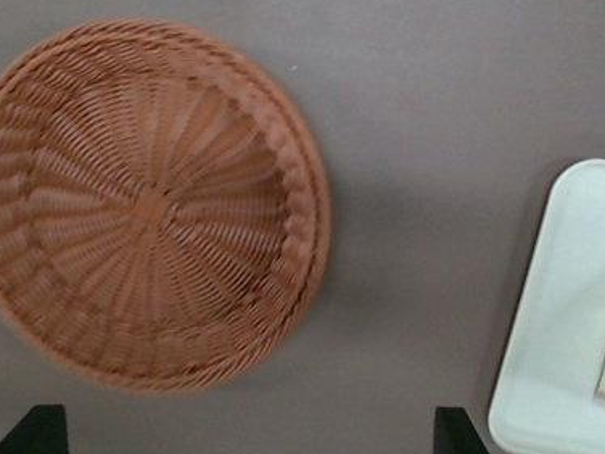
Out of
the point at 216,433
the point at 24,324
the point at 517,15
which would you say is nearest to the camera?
the point at 517,15

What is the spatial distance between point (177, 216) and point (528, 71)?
0.307 metres

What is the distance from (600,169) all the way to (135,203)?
382 mm

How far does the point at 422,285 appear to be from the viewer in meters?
0.534

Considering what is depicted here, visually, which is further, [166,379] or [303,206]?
[166,379]

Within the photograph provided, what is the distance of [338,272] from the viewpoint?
1.758 feet

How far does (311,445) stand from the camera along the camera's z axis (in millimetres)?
576

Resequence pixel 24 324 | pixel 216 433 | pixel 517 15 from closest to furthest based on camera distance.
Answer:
pixel 517 15 < pixel 24 324 < pixel 216 433

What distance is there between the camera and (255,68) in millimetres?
444

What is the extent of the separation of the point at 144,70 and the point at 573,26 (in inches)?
13.26

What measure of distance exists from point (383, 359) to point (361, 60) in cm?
25.7

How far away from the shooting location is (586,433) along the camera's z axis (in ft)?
1.815

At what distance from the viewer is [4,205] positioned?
1.683ft

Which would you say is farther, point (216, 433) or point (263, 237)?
point (216, 433)

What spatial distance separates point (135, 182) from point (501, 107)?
0.305 metres

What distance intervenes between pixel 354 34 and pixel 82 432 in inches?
17.17

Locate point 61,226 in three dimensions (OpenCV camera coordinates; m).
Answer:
(-0.206, -0.001, 0.533)

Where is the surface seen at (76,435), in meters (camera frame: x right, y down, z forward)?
(-0.213, 0.196, 0.590)

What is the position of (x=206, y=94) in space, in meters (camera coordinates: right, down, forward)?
(-0.076, -0.106, 0.494)

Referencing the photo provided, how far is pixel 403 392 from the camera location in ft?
1.830

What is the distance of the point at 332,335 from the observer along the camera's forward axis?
0.550 m

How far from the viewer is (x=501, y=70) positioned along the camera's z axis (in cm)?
49.0
